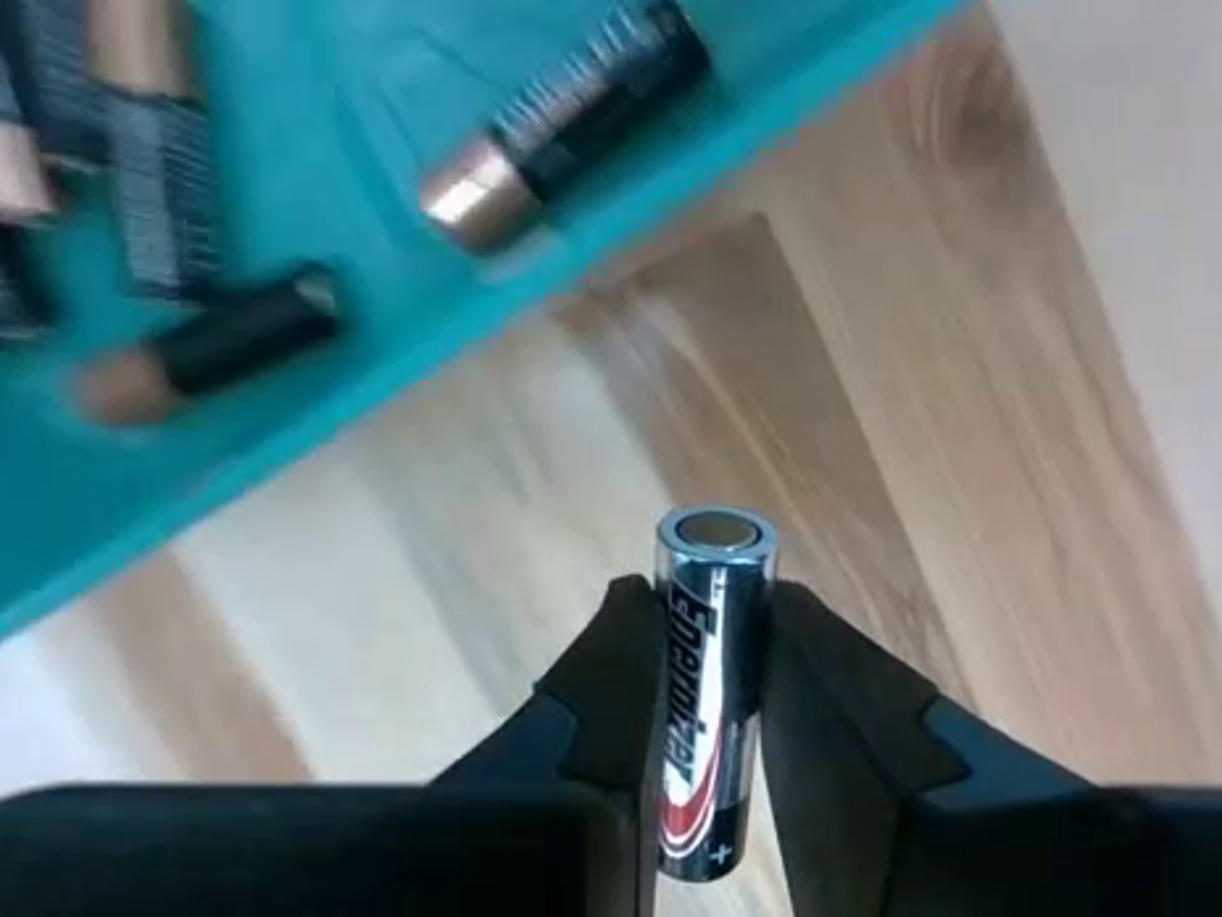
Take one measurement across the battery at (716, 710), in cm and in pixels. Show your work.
True span ≈ 4.6 cm
Edges: (716, 507), (716, 878)
Span in pixels = 878 − 507 = 371 px
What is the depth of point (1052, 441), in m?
0.14
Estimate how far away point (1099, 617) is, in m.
0.15
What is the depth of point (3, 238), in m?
0.15
